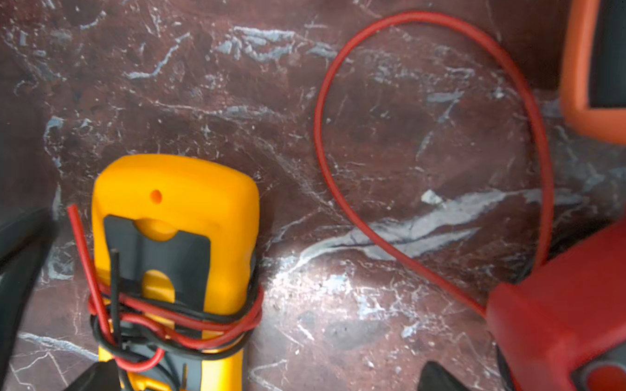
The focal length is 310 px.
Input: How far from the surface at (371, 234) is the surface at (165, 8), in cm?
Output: Around 13.4 centimetres.
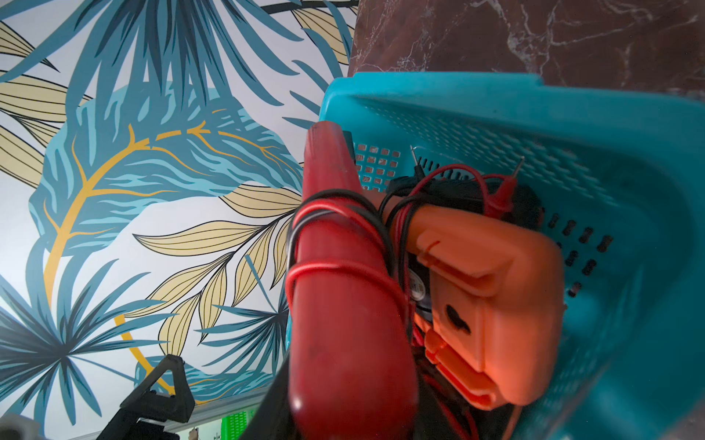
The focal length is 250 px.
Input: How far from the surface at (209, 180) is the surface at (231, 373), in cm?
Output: Around 49.9 centimetres.
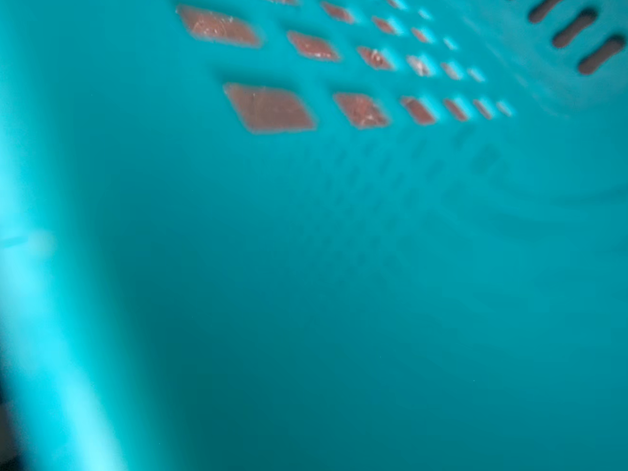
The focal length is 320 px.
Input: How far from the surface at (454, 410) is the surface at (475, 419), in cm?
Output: Around 0.6 centimetres.
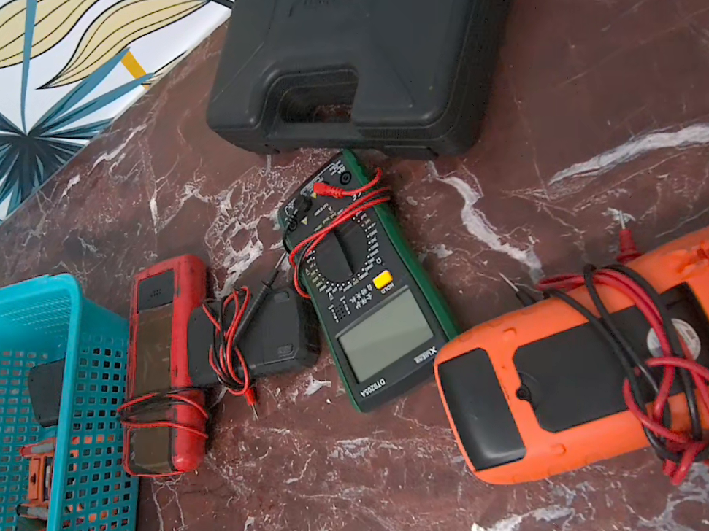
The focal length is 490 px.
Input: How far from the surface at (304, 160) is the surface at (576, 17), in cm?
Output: Around 22.4 centimetres.
